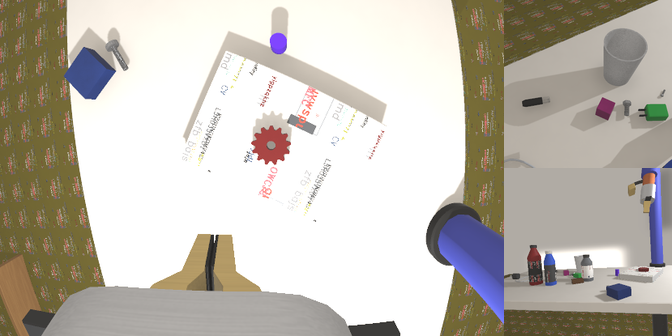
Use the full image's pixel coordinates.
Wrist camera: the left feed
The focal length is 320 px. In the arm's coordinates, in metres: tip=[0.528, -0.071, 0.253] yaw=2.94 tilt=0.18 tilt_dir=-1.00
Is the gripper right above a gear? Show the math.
Gear: pixel (267, 152)
Where the gripper would land: (263, 162)
Gap right in the picture ≈ 0.006 m
Gap up in the picture ≈ 0.015 m
Picture right, in the arm's axes = (cos(yaw), sin(yaw)) = (cos(2.94), sin(2.94)) = (-0.980, 0.200)
Picture up, in the arm's axes = (-sin(yaw), cos(yaw)) = (-0.200, -0.980)
Move = gap right · picture right + gap up · picture up = 0.006 · (-0.980, 0.200) + 0.015 · (-0.200, -0.980) = (-0.009, -0.013) m
Goal = tip + move = (0.528, -0.071) + (-0.009, -0.013) = (0.519, -0.084) m
Length of the move = √((-0.009)² + (-0.013)²) = 0.016 m
Lined up (within 0.02 m)? 0.016 < 0.02, so yes
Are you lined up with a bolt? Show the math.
Bolt: pixel (116, 52)
Where the gripper would land: (263, 162)
Gap right in the picture ≈ -0.198 m
Gap up in the picture ≈ 0.147 m
Picture right, in the arm's axes = (cos(yaw), sin(yaw)) = (cos(2.94), sin(2.94)) = (-0.980, 0.200)
Picture up, in the arm's axes = (-sin(yaw), cos(yaw)) = (-0.200, -0.980)
Move = gap right · picture right + gap up · picture up = -0.198 · (-0.980, 0.200) + 0.147 · (-0.200, -0.980) = (0.165, -0.184) m
Goal = tip + move = (0.528, -0.071) + (0.165, -0.184) = (0.693, -0.255) m
Length of the move = √(0.165² + (-0.184)²) = 0.247 m
Lined up (within 0.02 m)? 0.247 ≥ 0.02, so no
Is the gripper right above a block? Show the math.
Block: pixel (89, 74)
Where the gripper would land: (263, 162)
Gap right in the picture ≈ -0.232 m
Gap up in the picture ≈ 0.121 m
Picture right, in the arm's axes = (cos(yaw), sin(yaw)) = (cos(2.94), sin(2.94)) = (-0.980, 0.200)
Picture up, in the arm's axes = (-sin(yaw), cos(yaw)) = (-0.200, -0.980)
Move = gap right · picture right + gap up · picture up = -0.232 · (-0.980, 0.200) + 0.121 · (-0.200, -0.980) = (0.203, -0.165) m
Goal = tip + move = (0.528, -0.071) + (0.203, -0.165) = (0.731, -0.236) m
Length of the move = √(0.203² + (-0.165)²) = 0.262 m
Lined up (within 0.02 m)? 0.262 ≥ 0.02, so no
